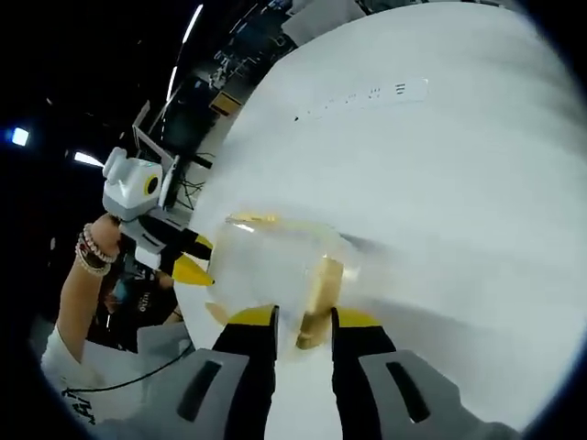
Query: camera to the spot at (426,80) distance pls
Roughly is fine. Say it as you would aloud.
Result: seventeen centimetres
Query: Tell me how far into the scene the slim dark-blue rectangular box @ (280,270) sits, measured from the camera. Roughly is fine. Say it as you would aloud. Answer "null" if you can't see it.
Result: null
Query: What's the camera's distance to the tabletop @ (440,183)? Roughly is fine. Say it as you would aloud. Answer "null" if you can't see it.
Result: fourteen centimetres
